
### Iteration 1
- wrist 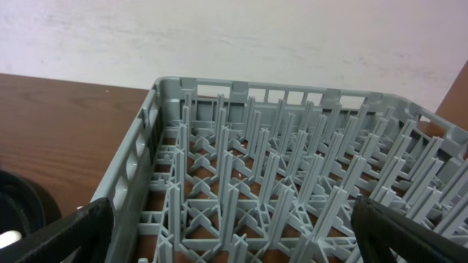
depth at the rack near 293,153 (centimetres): 34.8

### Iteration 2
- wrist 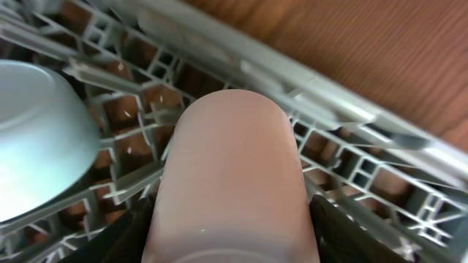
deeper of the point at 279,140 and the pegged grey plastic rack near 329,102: pegged grey plastic rack near 329,102
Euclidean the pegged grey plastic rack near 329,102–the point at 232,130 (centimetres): 6.6
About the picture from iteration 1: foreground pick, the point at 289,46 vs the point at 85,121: point at 85,121
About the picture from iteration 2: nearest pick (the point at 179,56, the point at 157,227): point at 157,227

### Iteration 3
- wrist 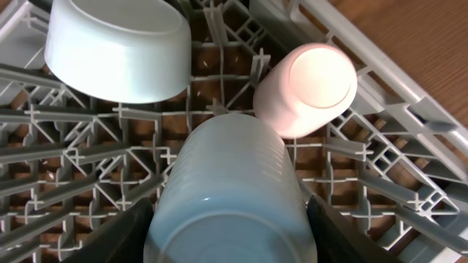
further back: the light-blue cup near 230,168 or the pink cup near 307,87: pink cup
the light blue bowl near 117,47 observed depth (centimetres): 15.7
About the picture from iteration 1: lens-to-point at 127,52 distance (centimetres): 55.9
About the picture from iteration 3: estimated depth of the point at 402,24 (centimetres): 25.6
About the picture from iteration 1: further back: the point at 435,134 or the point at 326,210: point at 435,134
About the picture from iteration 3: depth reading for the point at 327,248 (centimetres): 7.9
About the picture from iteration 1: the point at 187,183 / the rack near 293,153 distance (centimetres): 15.9
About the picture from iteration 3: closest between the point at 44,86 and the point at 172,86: point at 172,86
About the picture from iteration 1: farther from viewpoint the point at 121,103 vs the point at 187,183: point at 121,103
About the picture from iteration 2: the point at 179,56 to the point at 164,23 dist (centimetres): 5.5
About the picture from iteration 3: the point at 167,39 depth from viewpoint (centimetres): 17.4
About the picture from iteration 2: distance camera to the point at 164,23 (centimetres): 14.6
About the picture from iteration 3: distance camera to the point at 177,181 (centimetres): 8.8
